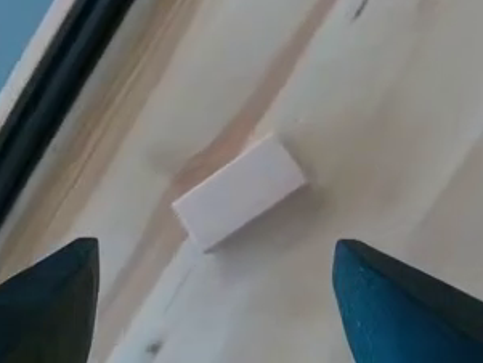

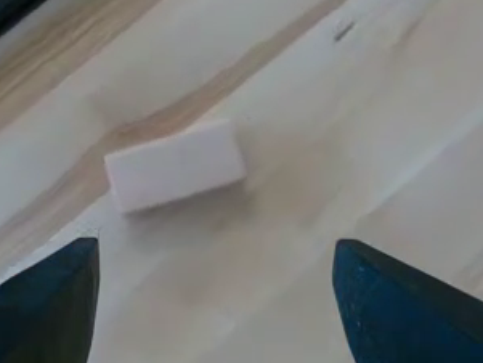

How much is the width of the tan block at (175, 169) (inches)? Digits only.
1.2
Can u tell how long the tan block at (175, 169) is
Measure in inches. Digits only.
2.4
